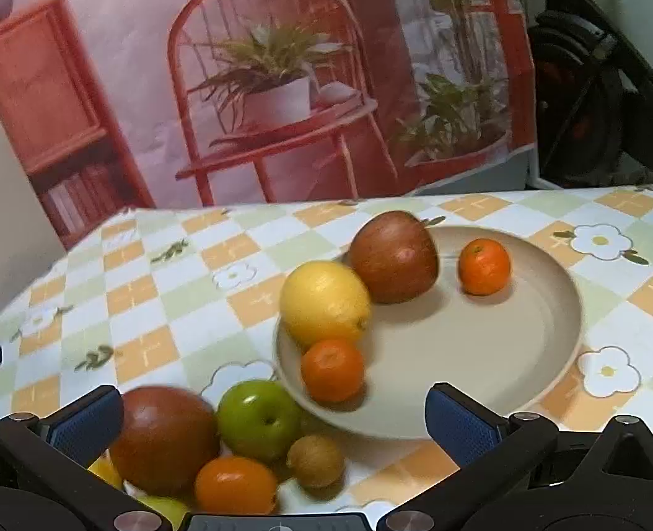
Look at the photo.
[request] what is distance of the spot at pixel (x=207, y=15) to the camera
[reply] ~76.9 centimetres.
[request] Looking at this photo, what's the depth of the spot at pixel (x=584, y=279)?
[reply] ~30.0 centimetres.
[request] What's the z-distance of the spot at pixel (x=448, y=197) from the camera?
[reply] ~46.2 centimetres.
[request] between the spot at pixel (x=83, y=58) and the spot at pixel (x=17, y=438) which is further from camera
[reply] The spot at pixel (x=83, y=58).
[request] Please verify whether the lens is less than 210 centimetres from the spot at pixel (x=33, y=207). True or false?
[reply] True.
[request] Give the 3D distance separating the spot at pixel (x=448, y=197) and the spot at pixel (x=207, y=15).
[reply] ~61.5 centimetres.
